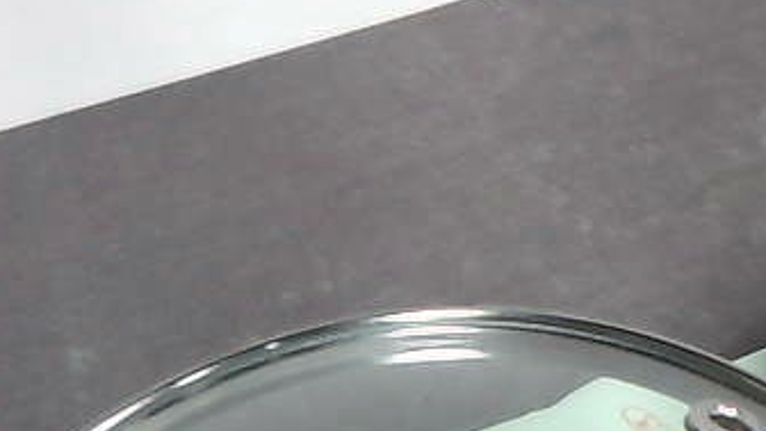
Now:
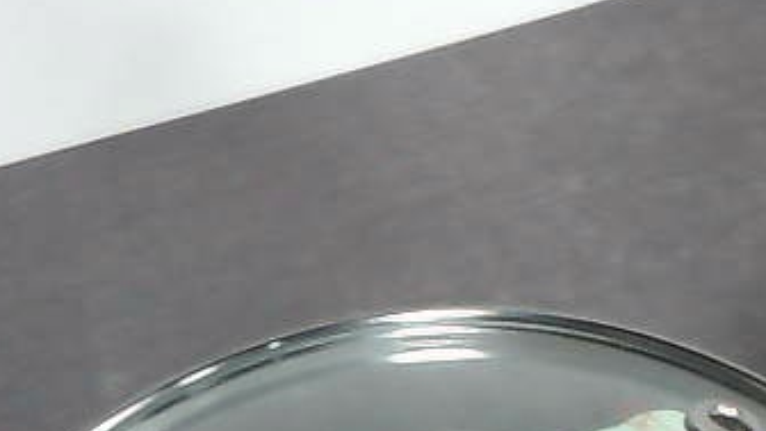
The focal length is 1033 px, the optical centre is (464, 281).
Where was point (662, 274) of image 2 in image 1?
[630, 241]
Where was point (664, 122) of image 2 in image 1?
[632, 88]
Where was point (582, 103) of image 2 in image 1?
[550, 71]
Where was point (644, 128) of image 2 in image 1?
[612, 95]
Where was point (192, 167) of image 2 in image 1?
[157, 141]
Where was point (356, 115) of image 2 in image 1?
[323, 86]
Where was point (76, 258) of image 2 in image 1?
[40, 235]
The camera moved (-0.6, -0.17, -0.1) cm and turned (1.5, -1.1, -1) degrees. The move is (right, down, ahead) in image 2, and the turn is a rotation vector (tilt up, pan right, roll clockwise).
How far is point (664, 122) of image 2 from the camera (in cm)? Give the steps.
Match in image 1: (632, 88)
Lens distortion: small
Without the rotation = (632, 88) rotated by (-1.5, 1.1, 1) degrees = (655, 118)
Parallax in x = 655 - 664 = -9 px, too small to triangulate
Estimated depth ~ 62.9 cm
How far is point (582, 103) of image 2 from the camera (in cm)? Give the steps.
Match in image 1: (550, 71)
Lens distortion: small
Without the rotation = (550, 71) rotated by (-1.5, 1.1, 1) degrees = (573, 100)
Parallax in x = 573 - 582 = -9 px, too small to triangulate
Estimated depth ~ 64.6 cm
